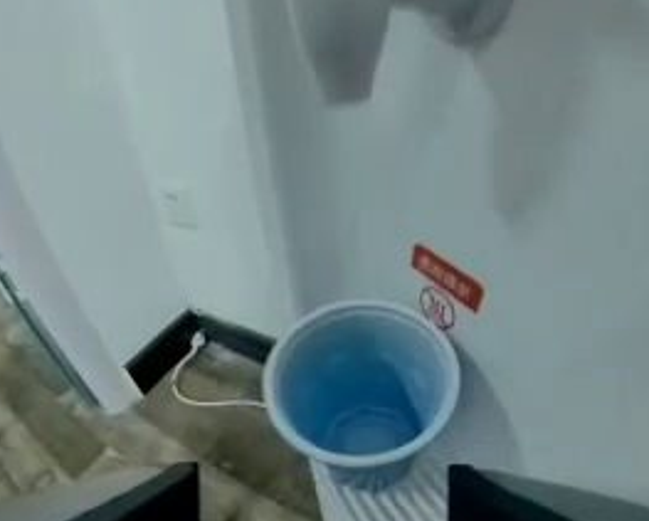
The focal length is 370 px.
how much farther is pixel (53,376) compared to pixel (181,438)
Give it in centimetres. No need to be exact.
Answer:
15
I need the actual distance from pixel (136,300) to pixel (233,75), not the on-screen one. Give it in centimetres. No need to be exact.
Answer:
49
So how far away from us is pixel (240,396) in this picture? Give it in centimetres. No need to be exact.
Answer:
71
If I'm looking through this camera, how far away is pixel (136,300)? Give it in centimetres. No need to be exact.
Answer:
71
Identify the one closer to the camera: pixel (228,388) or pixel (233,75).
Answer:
pixel (233,75)
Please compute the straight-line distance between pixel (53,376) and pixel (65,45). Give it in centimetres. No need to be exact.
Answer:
76
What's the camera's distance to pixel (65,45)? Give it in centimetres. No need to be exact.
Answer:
48
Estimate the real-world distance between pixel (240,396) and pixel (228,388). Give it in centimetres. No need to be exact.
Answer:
4
